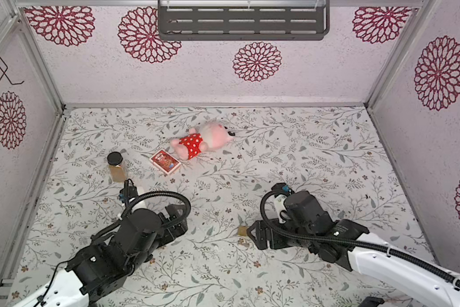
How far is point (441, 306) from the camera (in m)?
0.464
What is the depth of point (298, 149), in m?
1.111
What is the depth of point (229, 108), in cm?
124.7
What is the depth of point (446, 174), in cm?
91.5
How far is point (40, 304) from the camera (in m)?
0.490
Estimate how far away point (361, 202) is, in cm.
98.2
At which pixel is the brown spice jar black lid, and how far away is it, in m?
(118, 172), 0.980 m
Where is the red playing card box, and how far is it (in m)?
(164, 161), 1.055 m
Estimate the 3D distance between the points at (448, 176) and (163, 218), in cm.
79.4
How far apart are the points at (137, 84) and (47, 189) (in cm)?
46.9
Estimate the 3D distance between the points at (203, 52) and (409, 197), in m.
0.811
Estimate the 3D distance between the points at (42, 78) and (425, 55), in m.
1.238
